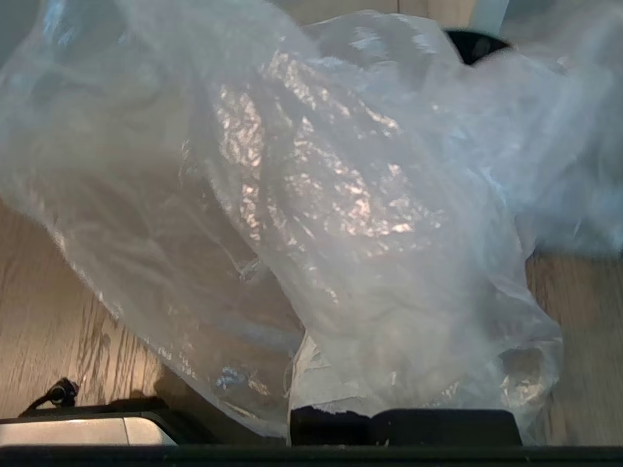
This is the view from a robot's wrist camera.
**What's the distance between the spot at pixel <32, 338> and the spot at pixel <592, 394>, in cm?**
89.4cm

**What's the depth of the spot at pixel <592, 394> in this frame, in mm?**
579mm

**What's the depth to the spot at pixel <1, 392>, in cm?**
71.2cm

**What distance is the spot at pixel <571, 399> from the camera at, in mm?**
580mm

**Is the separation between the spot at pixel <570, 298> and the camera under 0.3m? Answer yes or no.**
no

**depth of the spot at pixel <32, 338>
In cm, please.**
73.3cm

